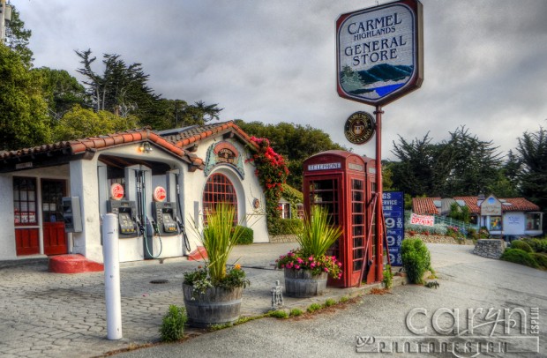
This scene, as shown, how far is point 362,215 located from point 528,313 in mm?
3695

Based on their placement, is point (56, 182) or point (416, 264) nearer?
point (416, 264)

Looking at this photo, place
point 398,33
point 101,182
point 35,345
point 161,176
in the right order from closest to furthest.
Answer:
1. point 35,345
2. point 398,33
3. point 101,182
4. point 161,176

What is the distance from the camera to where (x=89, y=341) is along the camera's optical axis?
5.25 meters

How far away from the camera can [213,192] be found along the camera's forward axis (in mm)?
18562

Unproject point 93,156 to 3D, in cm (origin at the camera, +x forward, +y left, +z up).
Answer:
(1078, 415, 52)

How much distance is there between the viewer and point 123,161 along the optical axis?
506 inches

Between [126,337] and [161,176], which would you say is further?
[161,176]

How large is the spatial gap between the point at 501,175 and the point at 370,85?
51.4 m

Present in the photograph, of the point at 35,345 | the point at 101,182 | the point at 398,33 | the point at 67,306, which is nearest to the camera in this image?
the point at 35,345

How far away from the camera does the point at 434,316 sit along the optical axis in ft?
24.9

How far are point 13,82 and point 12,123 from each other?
1557 millimetres

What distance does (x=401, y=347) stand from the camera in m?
5.82

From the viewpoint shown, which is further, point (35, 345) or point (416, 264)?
point (416, 264)

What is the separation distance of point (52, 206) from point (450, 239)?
2148cm

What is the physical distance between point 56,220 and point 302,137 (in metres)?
28.3

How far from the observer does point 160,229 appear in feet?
40.7

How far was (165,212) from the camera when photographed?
12.7 metres

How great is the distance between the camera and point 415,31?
9211 millimetres

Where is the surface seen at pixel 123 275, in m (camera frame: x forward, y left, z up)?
(10.15, 3.26, -2.10)

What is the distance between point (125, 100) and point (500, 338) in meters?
42.0

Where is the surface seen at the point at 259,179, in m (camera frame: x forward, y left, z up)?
(20.47, 0.60, -0.02)

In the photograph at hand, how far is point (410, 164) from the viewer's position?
52.9 meters
